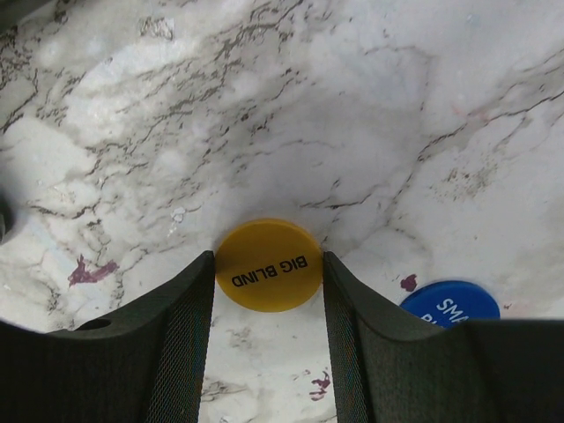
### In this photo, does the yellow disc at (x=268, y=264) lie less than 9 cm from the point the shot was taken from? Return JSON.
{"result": false}

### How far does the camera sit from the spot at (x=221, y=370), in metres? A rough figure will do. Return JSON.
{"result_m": 0.19}

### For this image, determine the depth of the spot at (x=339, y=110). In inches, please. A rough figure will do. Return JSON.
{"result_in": 5}

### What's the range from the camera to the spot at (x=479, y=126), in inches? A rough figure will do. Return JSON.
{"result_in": 5}

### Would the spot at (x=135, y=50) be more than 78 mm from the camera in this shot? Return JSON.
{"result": true}

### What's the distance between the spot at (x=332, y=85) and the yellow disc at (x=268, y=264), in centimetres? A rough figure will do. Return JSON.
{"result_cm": 8}

